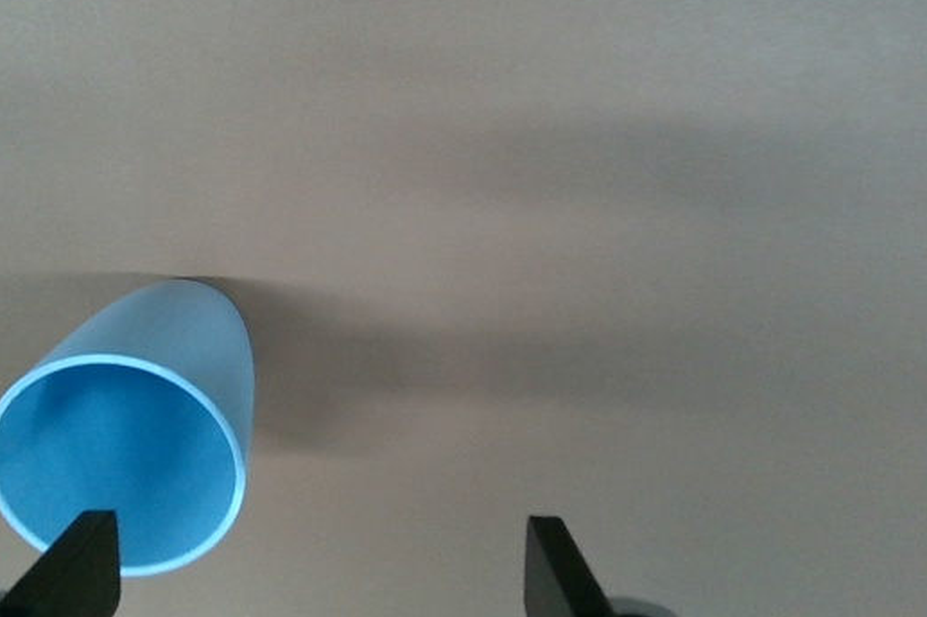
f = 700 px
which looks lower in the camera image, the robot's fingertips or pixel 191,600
pixel 191,600
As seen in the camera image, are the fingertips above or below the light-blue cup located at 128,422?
below
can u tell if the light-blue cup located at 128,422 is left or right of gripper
left
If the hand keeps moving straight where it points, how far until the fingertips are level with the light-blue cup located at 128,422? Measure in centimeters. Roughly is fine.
12 cm
